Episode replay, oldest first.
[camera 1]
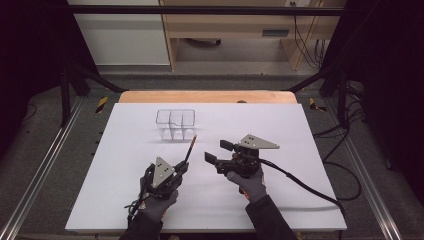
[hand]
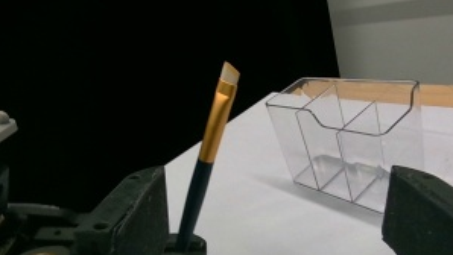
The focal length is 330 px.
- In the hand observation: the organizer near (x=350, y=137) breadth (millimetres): 132
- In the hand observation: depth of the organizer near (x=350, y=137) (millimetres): 265
